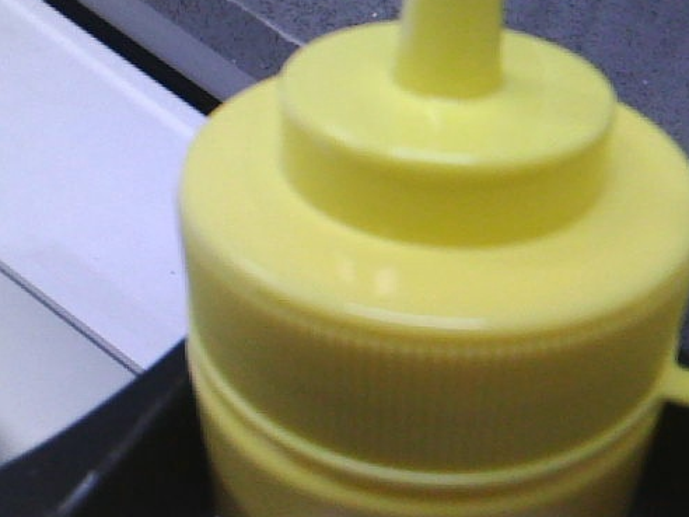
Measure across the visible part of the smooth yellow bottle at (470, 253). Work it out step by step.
True span ≈ 6.4 cm
Edge pixels: (209, 443), (652, 123)
Apparent span = √((652 − 209)² + (443 − 123)²) = 546 px
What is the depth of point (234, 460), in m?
0.071
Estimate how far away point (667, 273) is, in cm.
6.7
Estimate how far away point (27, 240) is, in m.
0.344
